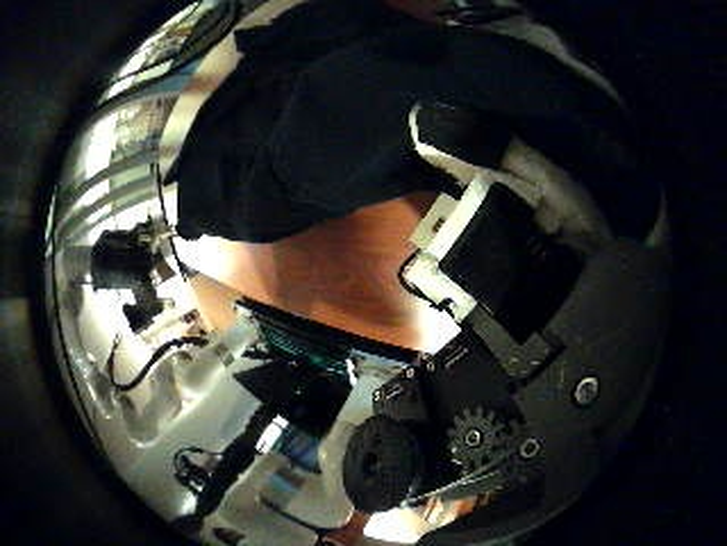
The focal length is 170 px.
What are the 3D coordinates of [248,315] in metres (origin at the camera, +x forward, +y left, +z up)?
(0.478, 0.345, -0.147)

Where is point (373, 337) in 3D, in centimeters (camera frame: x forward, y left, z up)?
(21.1, -2.0, -8.9)

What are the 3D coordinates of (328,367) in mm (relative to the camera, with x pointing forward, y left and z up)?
(416, 78, -263)

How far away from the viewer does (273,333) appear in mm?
468

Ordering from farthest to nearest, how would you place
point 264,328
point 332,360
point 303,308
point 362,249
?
point 264,328
point 332,360
point 303,308
point 362,249

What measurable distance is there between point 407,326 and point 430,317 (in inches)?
1.14

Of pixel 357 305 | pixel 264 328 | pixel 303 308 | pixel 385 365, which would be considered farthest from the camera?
pixel 264 328

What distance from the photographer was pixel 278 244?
212 mm

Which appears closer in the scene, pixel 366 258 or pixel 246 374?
pixel 366 258

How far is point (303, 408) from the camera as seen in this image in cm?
36.9

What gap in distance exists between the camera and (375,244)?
155mm

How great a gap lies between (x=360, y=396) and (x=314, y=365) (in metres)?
0.217

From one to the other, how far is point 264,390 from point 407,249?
568mm

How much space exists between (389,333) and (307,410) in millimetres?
387

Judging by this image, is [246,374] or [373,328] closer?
[373,328]

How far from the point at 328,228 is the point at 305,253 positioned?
1.88 inches

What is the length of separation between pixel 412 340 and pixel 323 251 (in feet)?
0.468

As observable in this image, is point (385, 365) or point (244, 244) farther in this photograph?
point (385, 365)

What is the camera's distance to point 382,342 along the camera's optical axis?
33.7cm

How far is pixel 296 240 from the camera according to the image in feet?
0.637

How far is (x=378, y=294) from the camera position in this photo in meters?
0.178

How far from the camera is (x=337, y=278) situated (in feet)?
0.632

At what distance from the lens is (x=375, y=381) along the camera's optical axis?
0.299 m
